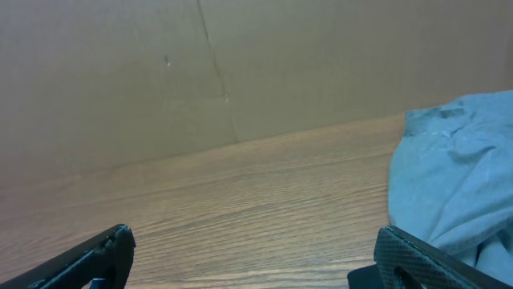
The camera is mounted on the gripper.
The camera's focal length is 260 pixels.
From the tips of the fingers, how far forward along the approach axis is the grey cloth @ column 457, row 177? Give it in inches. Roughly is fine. approximately 8 inches
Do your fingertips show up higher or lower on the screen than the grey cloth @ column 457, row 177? lower
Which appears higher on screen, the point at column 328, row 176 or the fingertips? the point at column 328, row 176
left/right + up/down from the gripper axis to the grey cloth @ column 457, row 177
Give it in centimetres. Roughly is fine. 24 centimetres right and 9 centimetres down
